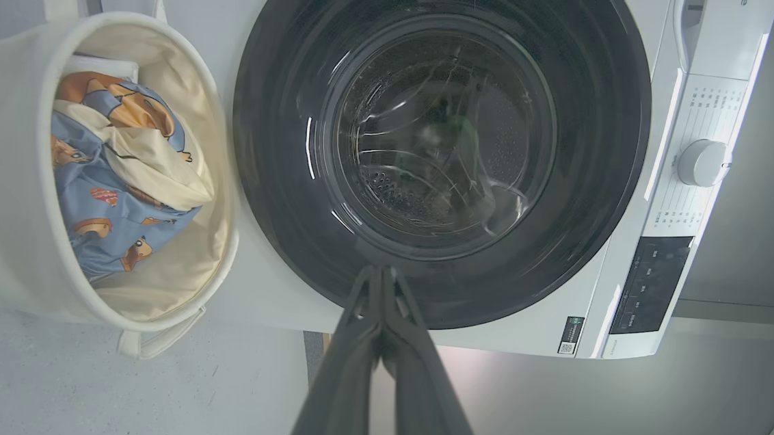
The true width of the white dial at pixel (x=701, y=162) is 2 inches.
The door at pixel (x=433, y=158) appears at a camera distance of 18 inches.
